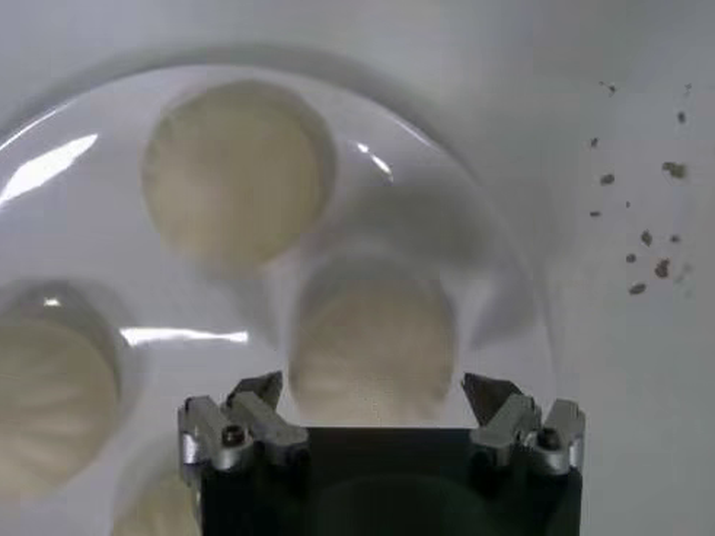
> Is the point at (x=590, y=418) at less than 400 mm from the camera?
yes
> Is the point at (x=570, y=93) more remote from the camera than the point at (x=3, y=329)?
yes
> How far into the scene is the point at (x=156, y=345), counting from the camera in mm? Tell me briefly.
The camera is separated from the point at (x=156, y=345) by 243 mm.
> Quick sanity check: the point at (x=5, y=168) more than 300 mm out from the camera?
no
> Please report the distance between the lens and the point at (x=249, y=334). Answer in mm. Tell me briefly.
In camera coordinates, the point at (x=249, y=334) has a depth of 248 mm.
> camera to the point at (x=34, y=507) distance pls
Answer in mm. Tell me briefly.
From where the picture was taken, the point at (x=34, y=507) is about 238 mm away.
